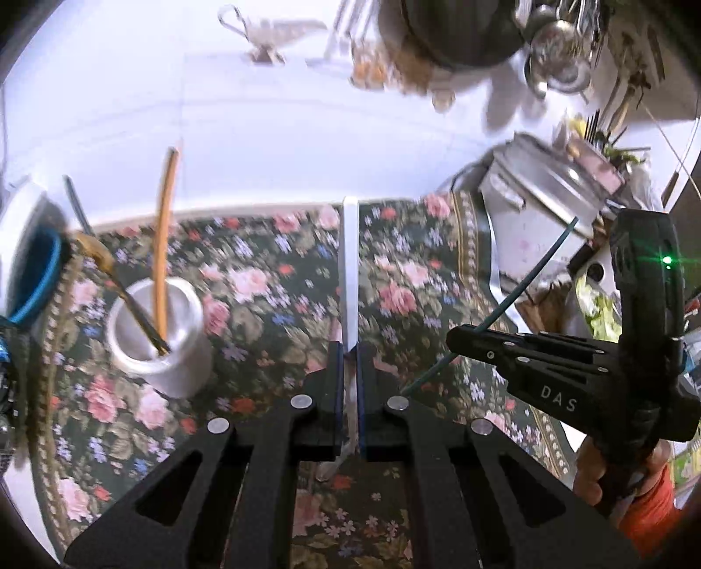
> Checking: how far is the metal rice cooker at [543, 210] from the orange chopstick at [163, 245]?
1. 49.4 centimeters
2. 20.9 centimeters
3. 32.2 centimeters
1
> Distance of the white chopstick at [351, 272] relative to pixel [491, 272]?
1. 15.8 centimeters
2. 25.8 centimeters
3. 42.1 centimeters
3
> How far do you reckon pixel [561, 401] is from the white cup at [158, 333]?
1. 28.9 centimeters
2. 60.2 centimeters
1
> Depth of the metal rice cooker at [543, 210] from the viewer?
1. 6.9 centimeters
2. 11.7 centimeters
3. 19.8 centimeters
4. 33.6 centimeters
4
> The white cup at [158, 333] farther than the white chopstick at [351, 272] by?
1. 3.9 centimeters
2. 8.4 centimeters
2
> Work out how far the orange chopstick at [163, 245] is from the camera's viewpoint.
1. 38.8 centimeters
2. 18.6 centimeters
2
